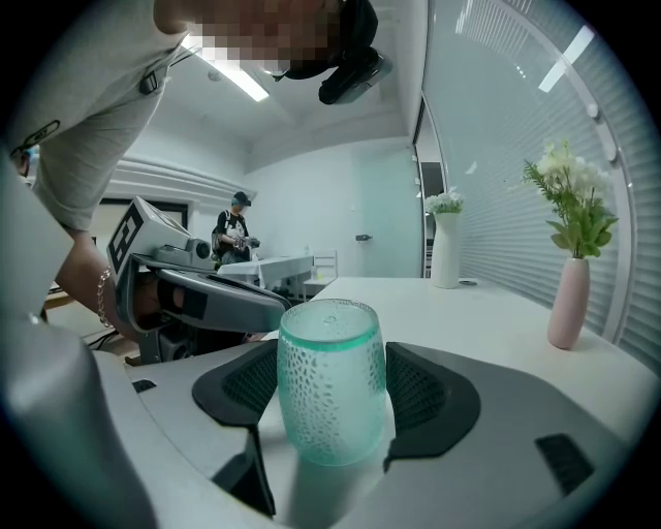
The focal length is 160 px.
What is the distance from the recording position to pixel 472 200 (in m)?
0.658

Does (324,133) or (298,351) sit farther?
(324,133)

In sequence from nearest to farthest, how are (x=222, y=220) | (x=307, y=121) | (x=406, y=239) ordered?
(x=222, y=220) < (x=406, y=239) < (x=307, y=121)

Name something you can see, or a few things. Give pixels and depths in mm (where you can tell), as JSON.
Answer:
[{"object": "person", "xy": [237, 243], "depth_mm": 1715}, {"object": "pink vase", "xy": [567, 305]}, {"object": "cup", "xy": [332, 393], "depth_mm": 62}, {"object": "white vase", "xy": [446, 254], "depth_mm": 421}]

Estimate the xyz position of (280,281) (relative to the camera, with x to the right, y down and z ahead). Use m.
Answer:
(-0.858, 0.257, 2.497)

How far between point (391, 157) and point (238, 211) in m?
2.273

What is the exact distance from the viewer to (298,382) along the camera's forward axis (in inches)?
2.57

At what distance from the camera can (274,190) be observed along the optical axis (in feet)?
8.522

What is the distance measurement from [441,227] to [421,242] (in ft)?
5.802

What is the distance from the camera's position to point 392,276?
83.97 inches

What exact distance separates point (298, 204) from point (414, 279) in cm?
234.4

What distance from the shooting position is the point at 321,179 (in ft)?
7.521

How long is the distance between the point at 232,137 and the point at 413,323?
4056 mm

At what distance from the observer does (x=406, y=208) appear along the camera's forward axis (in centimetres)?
195.5

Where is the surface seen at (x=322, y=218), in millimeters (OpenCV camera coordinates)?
(-148, -741, 2364)

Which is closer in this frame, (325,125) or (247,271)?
(247,271)

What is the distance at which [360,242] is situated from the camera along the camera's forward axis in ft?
7.285

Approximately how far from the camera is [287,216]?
256.1cm
